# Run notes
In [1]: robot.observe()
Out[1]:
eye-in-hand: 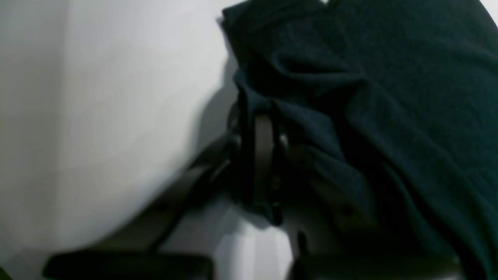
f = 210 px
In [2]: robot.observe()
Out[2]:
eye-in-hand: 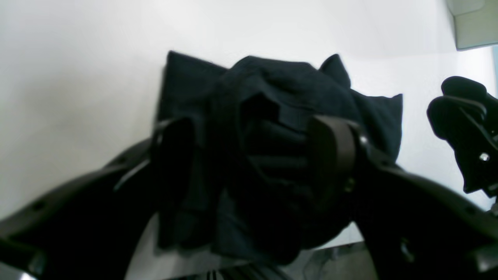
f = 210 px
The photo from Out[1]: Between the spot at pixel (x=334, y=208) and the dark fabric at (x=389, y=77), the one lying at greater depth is the dark fabric at (x=389, y=77).
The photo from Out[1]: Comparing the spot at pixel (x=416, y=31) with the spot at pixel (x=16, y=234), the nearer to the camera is the spot at pixel (x=16, y=234).
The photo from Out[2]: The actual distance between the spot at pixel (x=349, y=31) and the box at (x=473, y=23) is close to 48.4 cm.
